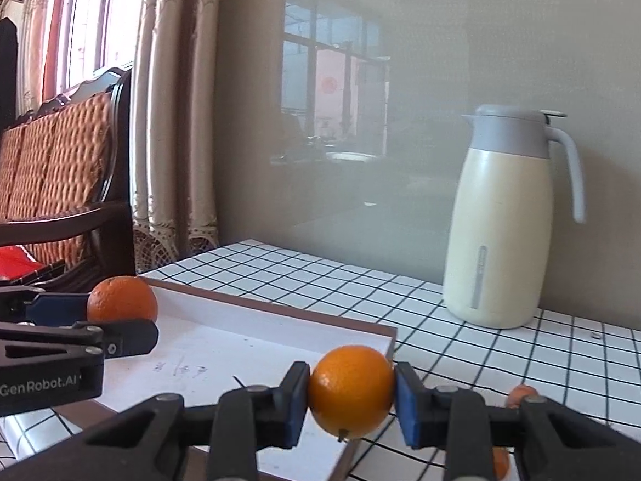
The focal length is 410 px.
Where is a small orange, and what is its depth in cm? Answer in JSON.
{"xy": [351, 386], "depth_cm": 12.5}
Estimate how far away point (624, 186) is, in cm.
46.8
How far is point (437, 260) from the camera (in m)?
0.645
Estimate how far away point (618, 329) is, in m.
0.486
